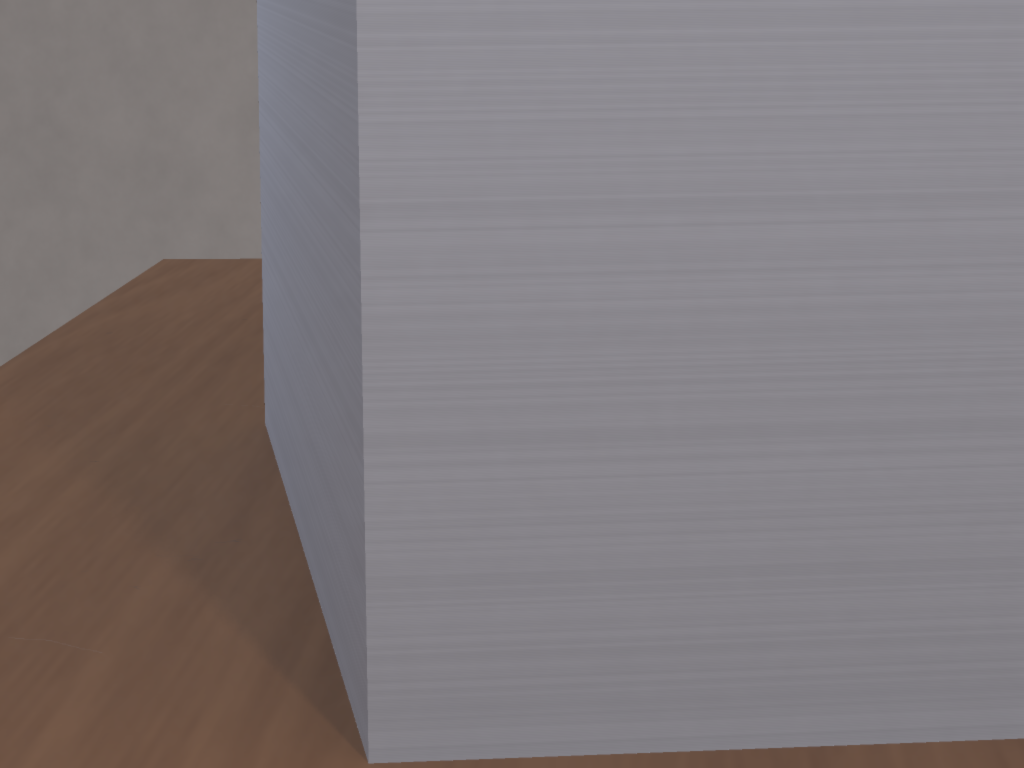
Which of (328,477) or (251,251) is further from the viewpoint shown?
(251,251)

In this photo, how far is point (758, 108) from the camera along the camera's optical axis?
0.410 metres

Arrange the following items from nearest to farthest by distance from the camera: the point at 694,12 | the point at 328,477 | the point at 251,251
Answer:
the point at 694,12 → the point at 328,477 → the point at 251,251

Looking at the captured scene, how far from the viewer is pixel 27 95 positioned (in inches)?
153.26

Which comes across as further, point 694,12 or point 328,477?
point 328,477

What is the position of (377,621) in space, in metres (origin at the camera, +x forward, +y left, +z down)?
(0.413, 0.017, 0.029)

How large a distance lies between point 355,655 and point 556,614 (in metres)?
0.033

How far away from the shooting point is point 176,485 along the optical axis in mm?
630

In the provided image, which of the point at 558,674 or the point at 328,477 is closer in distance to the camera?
the point at 558,674

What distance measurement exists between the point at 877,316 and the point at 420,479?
0.061 m

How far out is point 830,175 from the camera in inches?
16.24

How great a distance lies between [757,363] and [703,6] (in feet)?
0.147

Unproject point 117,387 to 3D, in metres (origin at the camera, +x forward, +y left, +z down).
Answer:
(0.771, 0.091, 0.001)

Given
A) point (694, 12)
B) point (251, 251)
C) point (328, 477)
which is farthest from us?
point (251, 251)

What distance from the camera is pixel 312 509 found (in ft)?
1.742

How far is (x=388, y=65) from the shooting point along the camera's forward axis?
0.404 metres

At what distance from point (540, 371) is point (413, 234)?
0.91 inches

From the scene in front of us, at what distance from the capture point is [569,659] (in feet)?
1.367

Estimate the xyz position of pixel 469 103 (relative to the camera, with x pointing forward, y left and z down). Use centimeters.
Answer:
(40.6, 0.5, -3.4)

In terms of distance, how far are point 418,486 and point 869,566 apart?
0.058m

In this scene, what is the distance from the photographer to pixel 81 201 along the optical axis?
152.96 inches

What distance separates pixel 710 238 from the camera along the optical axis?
41.2 centimetres

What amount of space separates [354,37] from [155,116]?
11.357ft
